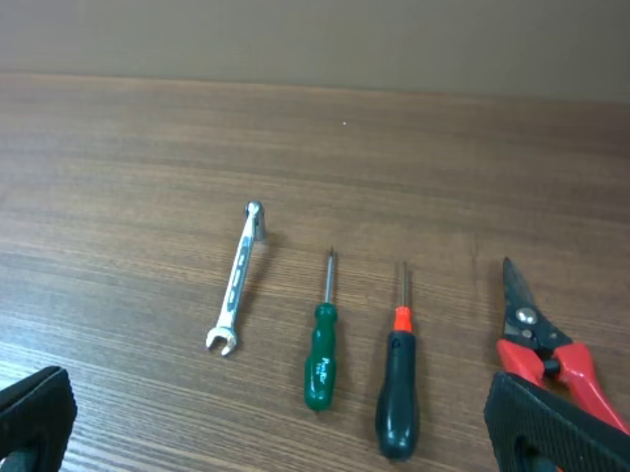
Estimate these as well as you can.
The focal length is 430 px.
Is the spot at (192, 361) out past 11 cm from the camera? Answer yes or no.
Yes
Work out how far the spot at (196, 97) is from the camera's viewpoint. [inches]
About 22.7 in
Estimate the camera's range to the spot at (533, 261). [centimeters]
About 34.3 cm
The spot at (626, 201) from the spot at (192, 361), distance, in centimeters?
About 39.9 cm
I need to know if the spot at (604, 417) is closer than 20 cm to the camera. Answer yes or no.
No
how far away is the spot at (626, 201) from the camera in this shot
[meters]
About 0.404 m
